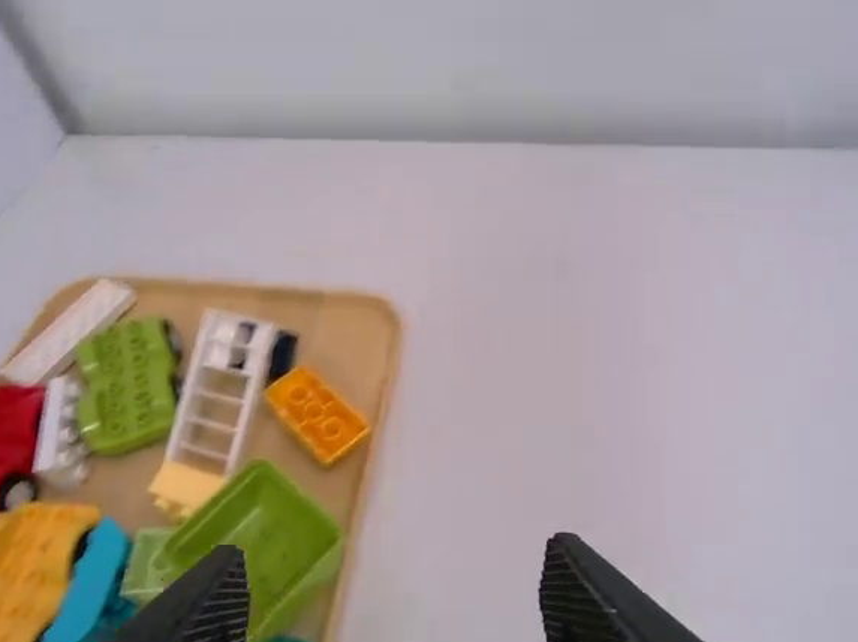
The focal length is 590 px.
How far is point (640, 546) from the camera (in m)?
0.290
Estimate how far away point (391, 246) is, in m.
0.443
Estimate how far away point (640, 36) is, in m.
0.445
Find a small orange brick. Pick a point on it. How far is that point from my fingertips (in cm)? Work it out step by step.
Where the fingertips would meet: pixel (394, 570), depth ≈ 9.5 cm
Small orange brick: pixel (316, 415), depth ≈ 33.8 cm
Ahead = object depth − fingertip depth = 33.8 − 9.5 = 24.3 cm
Right of the fingertips ≈ -4.4 cm
Down from the fingertips ≈ -0.2 cm
Total distance = √(ahead² + right² + down²) = √(24.3² + (-4.4)² + (-0.2)²) = 24.7 cm
